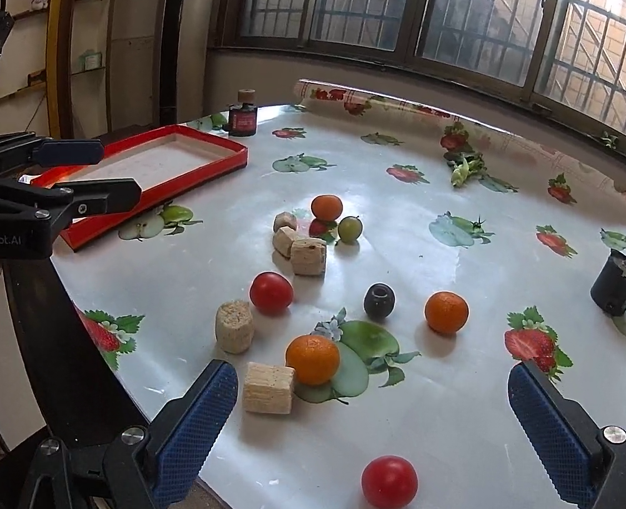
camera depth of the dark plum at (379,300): 26 centimeters
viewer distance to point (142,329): 24 centimeters
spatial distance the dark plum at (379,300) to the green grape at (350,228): 11 centimeters
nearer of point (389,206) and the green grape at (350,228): the green grape at (350,228)
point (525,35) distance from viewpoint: 111 centimeters
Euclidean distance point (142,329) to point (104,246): 14 centimeters
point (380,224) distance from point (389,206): 5 centimeters
